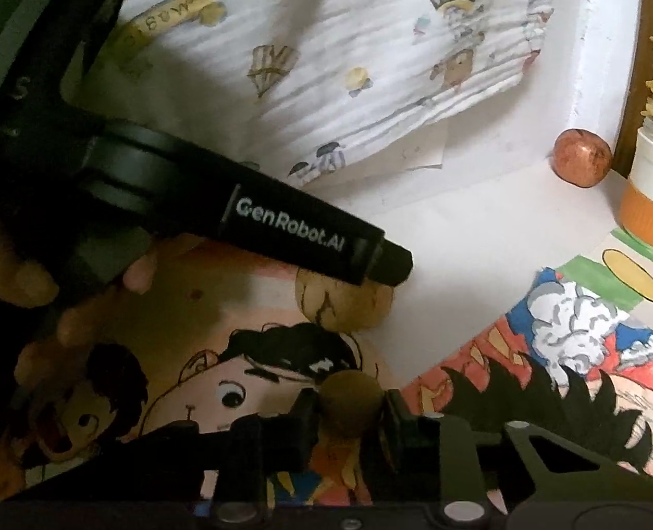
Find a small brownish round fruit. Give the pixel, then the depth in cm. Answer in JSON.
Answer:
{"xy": [350, 401], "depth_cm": 12.5}

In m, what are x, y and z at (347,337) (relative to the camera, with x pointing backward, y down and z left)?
(-0.205, 0.039, -0.011)

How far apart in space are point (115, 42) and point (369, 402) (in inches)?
7.09

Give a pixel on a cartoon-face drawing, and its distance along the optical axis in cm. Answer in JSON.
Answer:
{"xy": [242, 390], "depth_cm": 18.0}

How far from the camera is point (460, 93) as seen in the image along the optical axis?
24.4 cm

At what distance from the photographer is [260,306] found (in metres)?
0.223

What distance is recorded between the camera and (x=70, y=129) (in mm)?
79

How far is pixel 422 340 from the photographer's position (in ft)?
0.659

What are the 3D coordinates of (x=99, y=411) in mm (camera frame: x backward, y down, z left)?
(-168, 72, 120)

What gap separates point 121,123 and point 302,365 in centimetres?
14.4

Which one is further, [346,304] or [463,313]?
[463,313]

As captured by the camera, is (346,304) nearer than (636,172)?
Yes

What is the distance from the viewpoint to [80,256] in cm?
11.2

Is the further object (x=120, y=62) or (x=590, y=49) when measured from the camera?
(x=590, y=49)

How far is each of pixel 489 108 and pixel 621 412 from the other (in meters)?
0.274

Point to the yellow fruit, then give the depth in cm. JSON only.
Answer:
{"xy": [344, 304], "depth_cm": 18.3}

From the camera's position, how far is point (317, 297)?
7.35 inches

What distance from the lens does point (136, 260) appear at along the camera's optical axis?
0.128m

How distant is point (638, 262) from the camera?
0.248 metres

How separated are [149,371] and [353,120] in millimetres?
184

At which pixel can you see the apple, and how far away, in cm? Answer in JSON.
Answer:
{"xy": [583, 158], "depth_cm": 32.1}
